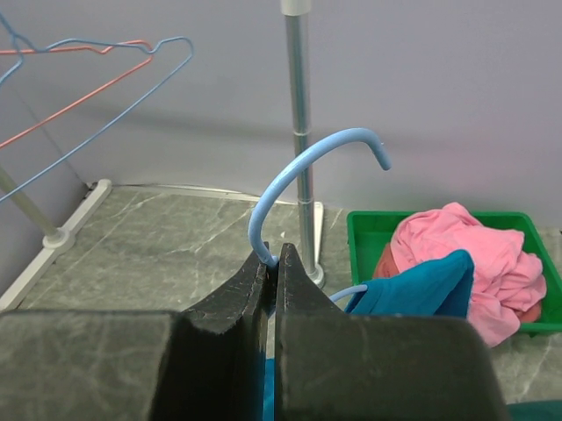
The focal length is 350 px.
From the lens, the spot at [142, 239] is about 0.780 meters away.
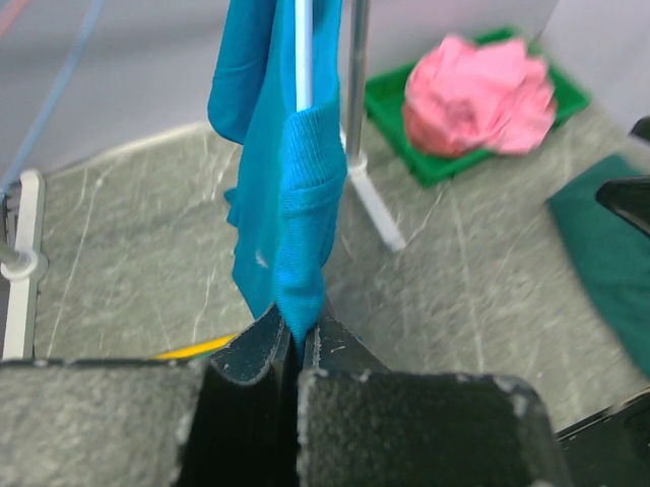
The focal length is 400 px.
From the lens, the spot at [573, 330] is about 0.599 meters away.
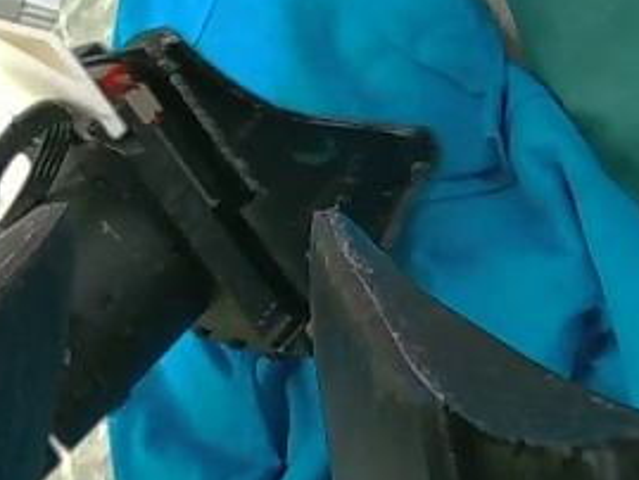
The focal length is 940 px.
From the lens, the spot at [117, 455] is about 0.398 meters away.
